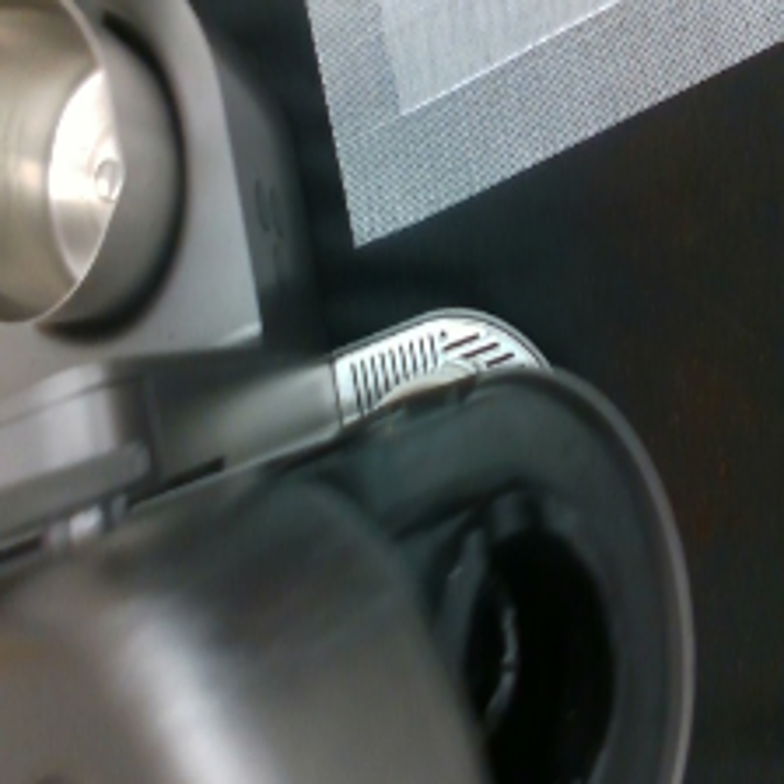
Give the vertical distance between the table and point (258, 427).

About 15.3 centimeters.

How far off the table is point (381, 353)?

About 2.1 centimeters.

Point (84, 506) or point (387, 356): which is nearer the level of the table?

Point (387, 356).

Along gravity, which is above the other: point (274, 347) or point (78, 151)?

Point (274, 347).

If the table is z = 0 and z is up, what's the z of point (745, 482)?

About 0.0 centimeters.

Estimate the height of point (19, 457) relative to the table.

About 26.8 centimeters.

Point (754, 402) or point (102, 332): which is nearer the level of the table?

Point (754, 402).

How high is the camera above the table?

About 49.1 centimeters.

